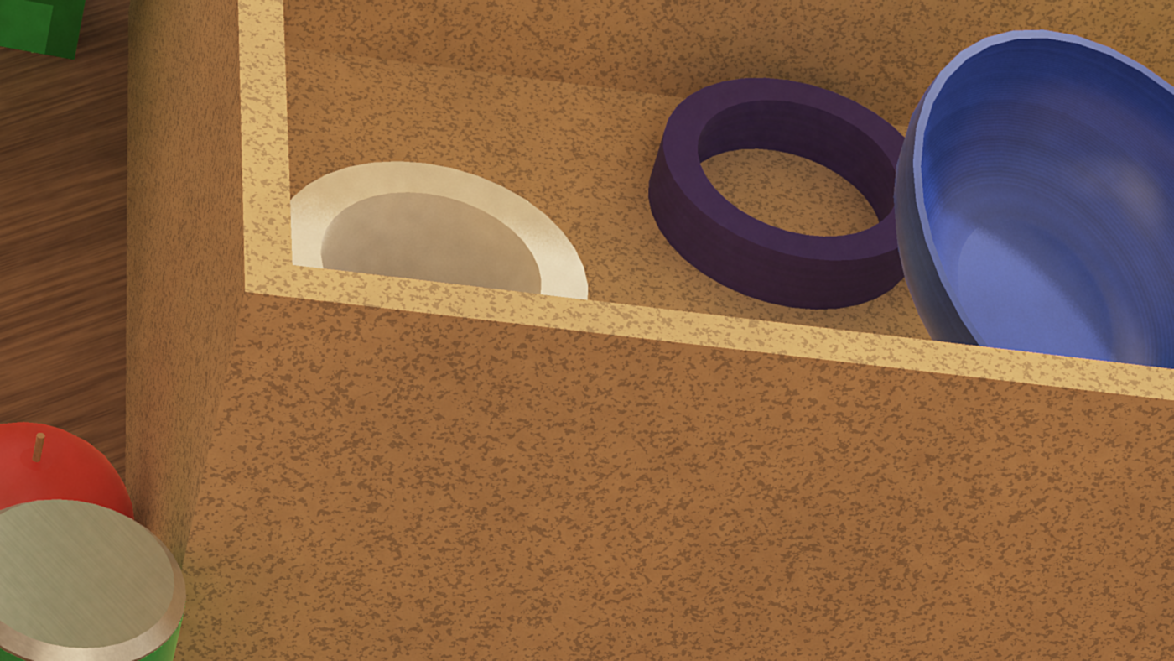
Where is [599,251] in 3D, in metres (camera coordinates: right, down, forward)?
(0.005, -0.029, 1.562)

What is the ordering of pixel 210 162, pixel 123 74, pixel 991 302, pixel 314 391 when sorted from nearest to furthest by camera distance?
1. pixel 314 391
2. pixel 210 162
3. pixel 991 302
4. pixel 123 74

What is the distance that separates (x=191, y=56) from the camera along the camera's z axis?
137.4cm

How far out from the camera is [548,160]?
1.594 m

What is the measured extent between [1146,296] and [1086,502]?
0.197 m

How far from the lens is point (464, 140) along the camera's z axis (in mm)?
1591

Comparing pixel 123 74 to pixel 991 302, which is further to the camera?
pixel 123 74

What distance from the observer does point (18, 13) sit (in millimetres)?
1566

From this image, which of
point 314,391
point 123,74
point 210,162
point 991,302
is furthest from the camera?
point 123,74

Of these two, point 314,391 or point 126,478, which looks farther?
point 126,478

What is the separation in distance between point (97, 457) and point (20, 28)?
275 millimetres

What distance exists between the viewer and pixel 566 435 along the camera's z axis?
3.995 feet

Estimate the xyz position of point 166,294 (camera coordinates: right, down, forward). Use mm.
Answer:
(-133, -11, 1366)

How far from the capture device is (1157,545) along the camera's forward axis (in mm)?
1265

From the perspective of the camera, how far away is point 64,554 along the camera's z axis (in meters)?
1.222

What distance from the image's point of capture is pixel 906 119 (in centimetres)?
165.5

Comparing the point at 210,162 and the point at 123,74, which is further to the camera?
the point at 123,74

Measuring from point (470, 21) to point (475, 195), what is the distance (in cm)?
13.3

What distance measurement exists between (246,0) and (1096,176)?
12.67 inches

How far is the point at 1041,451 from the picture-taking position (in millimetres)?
1236

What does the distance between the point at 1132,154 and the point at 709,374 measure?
28.4 centimetres

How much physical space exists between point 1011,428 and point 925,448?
0.025m

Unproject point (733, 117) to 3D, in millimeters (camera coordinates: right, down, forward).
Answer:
(54, -79, 1608)
